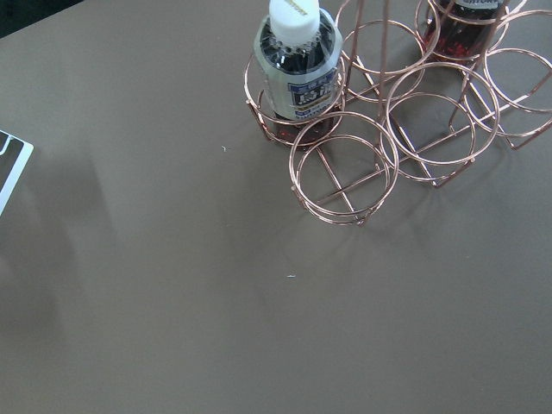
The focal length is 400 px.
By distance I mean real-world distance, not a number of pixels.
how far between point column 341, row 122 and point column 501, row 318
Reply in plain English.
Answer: The distance of point column 341, row 122 from point column 501, row 318 is about 25.7 cm.
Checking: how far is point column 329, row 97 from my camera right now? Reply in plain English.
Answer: Point column 329, row 97 has a depth from the camera of 31.7 cm.
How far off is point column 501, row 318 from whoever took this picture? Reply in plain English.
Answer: The distance between the lens and point column 501, row 318 is 39.2 cm.
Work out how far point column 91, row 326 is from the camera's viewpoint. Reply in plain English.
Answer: The camera's distance to point column 91, row 326 comes out to 45.1 cm.
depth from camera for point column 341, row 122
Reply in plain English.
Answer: Seen from the camera, point column 341, row 122 lies at a depth of 44.5 cm.
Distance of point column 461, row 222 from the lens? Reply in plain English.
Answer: The distance between the lens and point column 461, row 222 is 41.1 cm.
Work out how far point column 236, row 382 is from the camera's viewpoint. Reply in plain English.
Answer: Measured from the camera, point column 236, row 382 is 41.9 cm away.
